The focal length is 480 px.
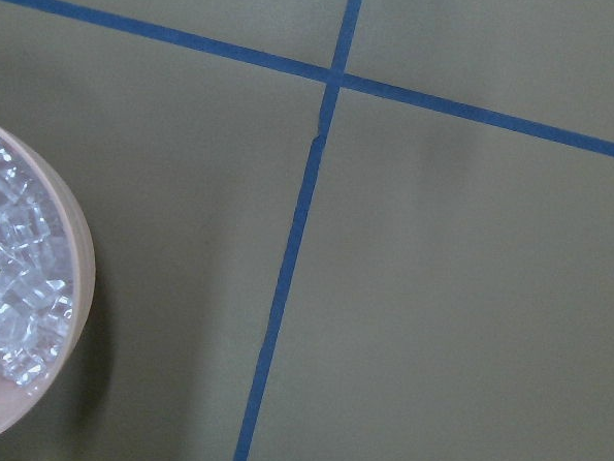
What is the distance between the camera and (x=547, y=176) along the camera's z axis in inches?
14.03

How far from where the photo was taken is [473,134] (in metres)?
0.352

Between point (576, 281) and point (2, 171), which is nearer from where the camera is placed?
point (2, 171)

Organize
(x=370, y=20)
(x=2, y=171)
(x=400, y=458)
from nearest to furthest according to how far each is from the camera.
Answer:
1. (x=2, y=171)
2. (x=370, y=20)
3. (x=400, y=458)

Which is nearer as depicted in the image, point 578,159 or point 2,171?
point 2,171

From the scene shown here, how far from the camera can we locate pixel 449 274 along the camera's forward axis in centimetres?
36.0

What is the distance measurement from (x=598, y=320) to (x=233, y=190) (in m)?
0.294

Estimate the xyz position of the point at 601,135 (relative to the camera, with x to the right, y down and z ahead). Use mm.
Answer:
(219, -70, 356)

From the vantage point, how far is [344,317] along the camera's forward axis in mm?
359

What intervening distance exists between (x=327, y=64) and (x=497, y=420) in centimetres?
29.8

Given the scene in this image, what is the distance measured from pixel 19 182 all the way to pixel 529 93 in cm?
35.3

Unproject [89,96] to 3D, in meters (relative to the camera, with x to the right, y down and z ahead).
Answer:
(-0.157, -0.096, 0.341)

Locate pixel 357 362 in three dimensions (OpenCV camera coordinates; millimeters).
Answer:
(38, 99, 362)

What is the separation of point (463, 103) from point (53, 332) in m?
0.319

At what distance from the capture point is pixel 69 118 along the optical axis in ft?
1.120

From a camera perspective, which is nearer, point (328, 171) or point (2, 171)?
point (2, 171)

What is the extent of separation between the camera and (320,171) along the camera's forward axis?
35.1 centimetres

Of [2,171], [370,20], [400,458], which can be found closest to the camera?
[2,171]

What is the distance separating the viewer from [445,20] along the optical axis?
34.5 cm

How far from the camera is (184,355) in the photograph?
35.7 centimetres

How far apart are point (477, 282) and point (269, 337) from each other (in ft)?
0.529

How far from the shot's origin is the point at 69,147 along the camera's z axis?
343 millimetres

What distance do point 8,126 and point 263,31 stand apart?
196 mm
